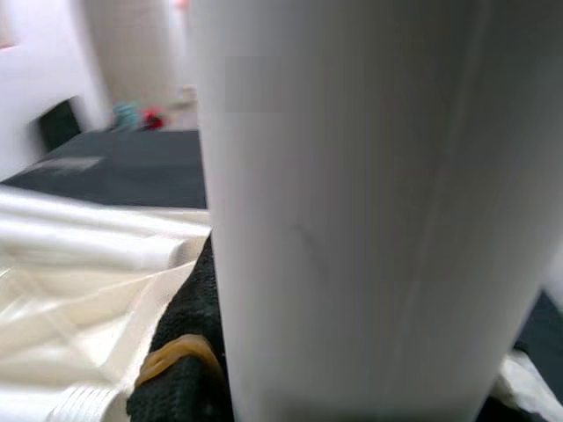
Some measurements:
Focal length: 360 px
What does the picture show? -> A large, smooth grey-white object fills much of a close-up view, with white tube-like items and a dark surface in a room behind it.
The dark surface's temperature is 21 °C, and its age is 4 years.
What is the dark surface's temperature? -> 21 °C
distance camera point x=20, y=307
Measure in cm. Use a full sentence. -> The camera depth at point x=20, y=307 is 28.9 centimetres.
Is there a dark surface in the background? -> Yes, there is.
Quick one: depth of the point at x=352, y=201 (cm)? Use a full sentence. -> Seen from the camera, the point at x=352, y=201 lies at a depth of 4.9 centimetres.
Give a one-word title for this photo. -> Closeup
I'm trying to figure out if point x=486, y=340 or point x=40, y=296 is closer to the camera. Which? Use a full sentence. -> From the camera's viewpoint, the closer of point x=486, y=340 and point x=40, y=296 is point x=486, y=340.
